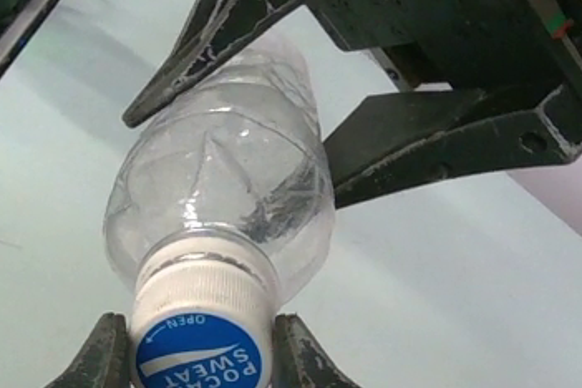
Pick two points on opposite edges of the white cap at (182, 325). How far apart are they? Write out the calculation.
Actual span ≈ 2.6 cm
Opposite edges: (131, 321), (271, 333)
Span in pixels = sqrt((271 - 131)^2 + (333 - 321)^2) = 141 px
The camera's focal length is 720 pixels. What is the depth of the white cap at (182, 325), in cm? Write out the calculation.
Depth = focal length * actual span / span in pixels = 720 * 2.6 / 141 = 13.3 cm
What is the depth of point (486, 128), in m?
0.200
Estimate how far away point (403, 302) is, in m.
0.645
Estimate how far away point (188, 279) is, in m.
0.135
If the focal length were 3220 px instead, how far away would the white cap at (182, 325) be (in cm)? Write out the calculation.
Depth = focal length * actual span / span in pixels = 3220 * 2.6 / 141 = 59.4 cm
